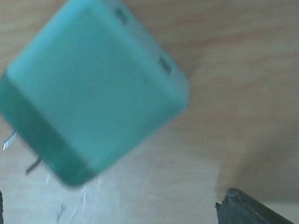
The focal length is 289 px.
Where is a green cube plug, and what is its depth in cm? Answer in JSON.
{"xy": [89, 84], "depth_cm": 7.2}
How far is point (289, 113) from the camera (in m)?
0.086
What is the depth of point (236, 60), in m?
0.086
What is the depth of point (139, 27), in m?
0.086
